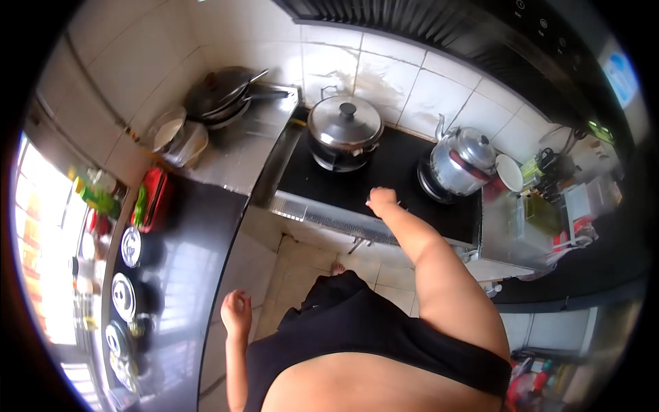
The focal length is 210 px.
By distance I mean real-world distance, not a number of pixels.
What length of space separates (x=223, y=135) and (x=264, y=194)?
30.6 cm

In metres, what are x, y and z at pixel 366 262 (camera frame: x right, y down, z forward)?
(0.185, 0.399, 1.317)

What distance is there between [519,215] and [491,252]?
9.35 inches

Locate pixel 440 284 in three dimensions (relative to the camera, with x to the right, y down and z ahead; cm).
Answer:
(15.0, 12.2, 26.4)

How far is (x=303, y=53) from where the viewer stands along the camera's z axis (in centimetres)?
59.8

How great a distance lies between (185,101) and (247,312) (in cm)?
79.7

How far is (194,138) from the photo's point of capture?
0.590 meters

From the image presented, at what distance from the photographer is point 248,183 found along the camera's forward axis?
65.5 centimetres

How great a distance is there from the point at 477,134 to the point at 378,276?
42.35 inches

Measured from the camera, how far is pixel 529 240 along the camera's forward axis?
610mm

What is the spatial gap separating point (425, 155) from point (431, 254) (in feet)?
1.591

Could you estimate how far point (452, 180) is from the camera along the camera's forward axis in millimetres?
616

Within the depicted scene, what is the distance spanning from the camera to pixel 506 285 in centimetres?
100.0

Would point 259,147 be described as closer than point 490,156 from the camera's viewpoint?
No

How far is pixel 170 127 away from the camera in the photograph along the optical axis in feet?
1.677

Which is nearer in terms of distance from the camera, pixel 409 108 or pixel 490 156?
pixel 490 156

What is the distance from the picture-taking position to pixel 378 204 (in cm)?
58.5

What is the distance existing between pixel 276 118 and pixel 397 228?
62.5 centimetres

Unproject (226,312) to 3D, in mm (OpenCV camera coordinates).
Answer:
(-250, 251, 374)

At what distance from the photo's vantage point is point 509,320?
1.092 m
